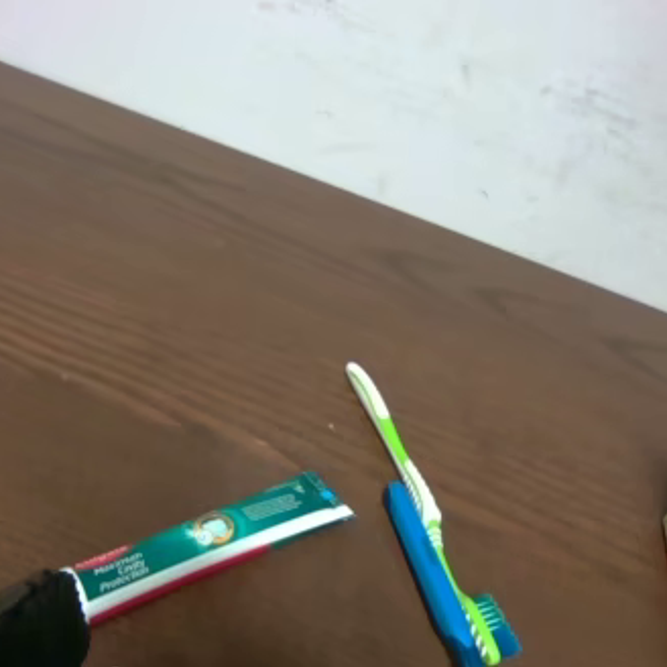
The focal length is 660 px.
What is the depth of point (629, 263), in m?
0.60
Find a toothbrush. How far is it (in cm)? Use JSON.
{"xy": [491, 631], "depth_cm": 27.4}
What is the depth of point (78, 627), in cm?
9.5
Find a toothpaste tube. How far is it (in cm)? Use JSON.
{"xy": [147, 568], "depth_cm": 23.7}
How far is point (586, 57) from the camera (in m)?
0.51
